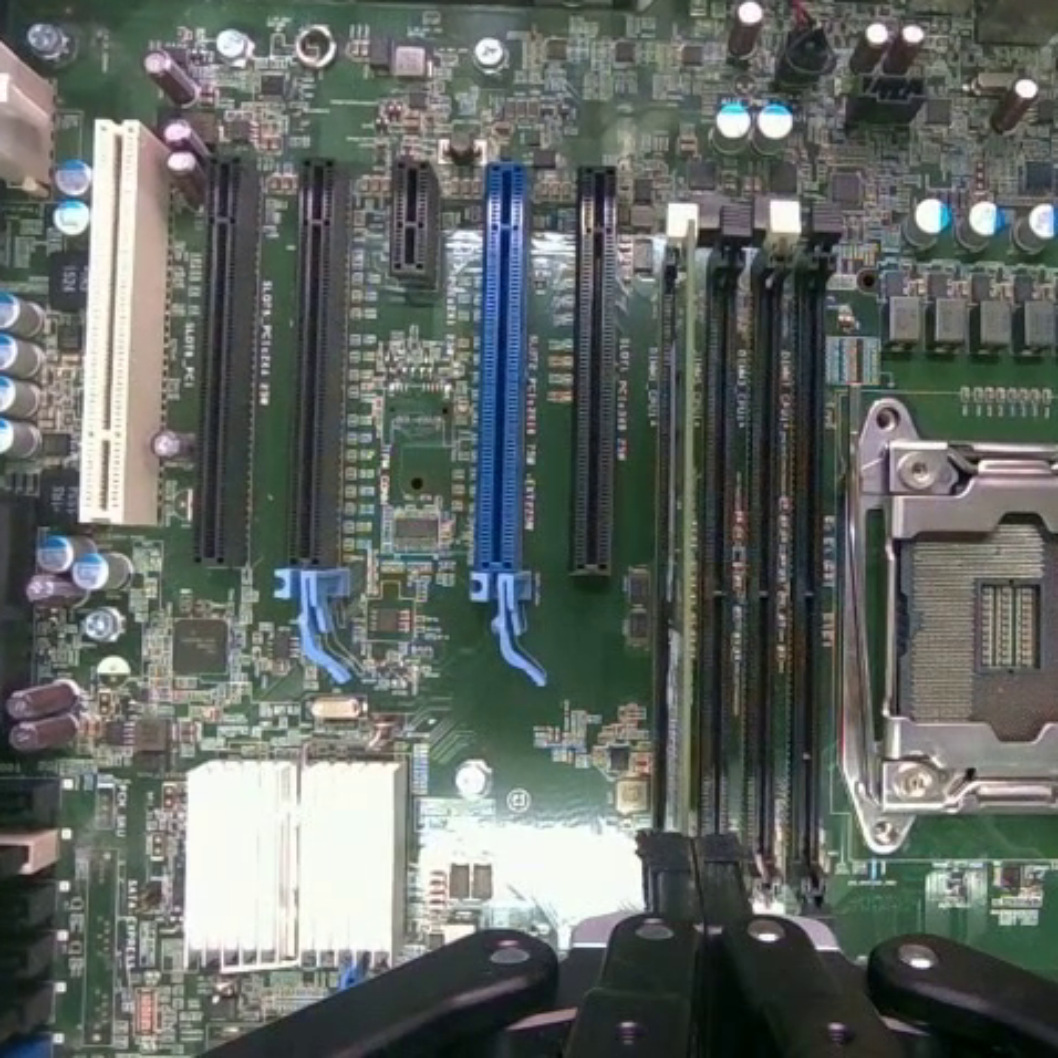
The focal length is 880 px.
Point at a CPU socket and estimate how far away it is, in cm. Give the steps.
Position in the image: (1021, 623)
Edge pixels: (1016, 447), (1020, 812)
Size in the image = √((1020 − 1016)² + (812 − 447)²) = 365 px
Actual size ≈ 8.3 cm
Distance = focal length × actual size ÷ size in the image = 880 × 8.3 ÷ 365 = 20.0 cm
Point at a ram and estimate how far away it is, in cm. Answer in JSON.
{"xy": [689, 530], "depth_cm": 19.6}
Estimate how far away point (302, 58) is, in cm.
19.9
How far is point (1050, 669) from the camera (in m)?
0.198
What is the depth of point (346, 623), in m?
0.195
